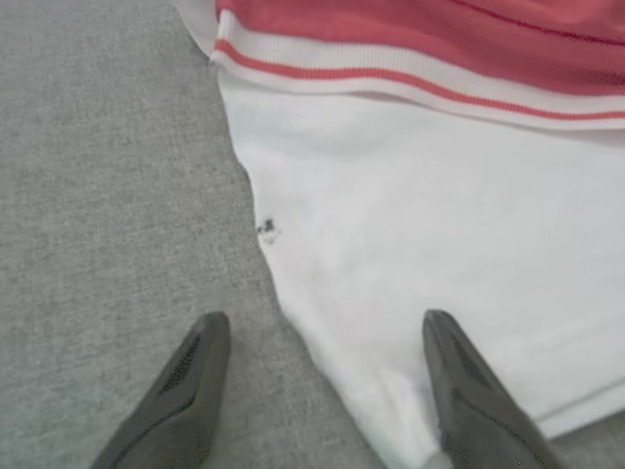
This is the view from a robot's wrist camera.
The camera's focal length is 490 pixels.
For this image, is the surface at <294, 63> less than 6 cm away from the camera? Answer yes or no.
no
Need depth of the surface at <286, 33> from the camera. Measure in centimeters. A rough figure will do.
About 15 cm.
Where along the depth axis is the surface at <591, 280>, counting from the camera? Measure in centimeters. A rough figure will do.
I'd say 11 cm.
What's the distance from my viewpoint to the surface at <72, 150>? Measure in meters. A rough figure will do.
Roughly 0.14 m from the viewpoint.
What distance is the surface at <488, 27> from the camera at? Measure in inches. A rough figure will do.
It's roughly 6 in from the lens.
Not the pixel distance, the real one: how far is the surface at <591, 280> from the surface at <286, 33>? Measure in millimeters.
Looks like 108 mm.
